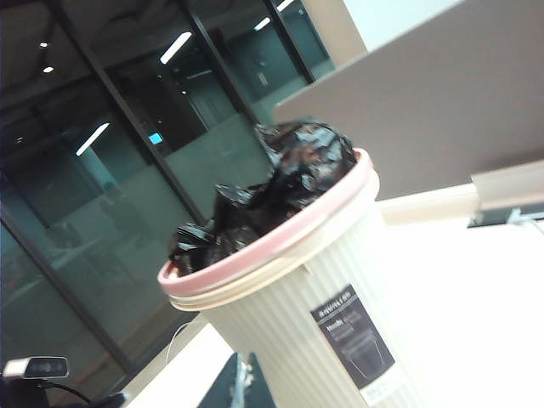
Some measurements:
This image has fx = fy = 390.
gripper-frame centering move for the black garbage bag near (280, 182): 0.7 centimetres to the right and 8.2 centimetres down
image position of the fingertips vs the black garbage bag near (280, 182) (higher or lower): lower
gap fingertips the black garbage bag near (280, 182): 25.4 centimetres
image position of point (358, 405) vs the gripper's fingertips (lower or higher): lower
